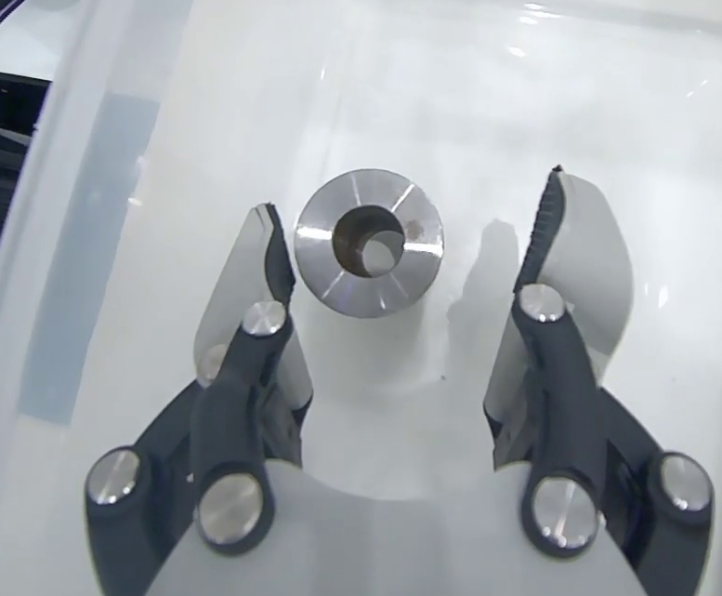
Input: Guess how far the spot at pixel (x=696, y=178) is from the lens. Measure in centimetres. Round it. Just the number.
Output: 14
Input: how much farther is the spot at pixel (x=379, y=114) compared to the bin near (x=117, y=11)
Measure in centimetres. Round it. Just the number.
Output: 9
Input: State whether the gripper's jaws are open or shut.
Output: Open
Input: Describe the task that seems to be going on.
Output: Picking up a metal ring-shaped part
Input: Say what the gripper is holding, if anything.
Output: Nothing
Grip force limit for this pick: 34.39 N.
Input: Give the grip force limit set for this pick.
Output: 34.39 N
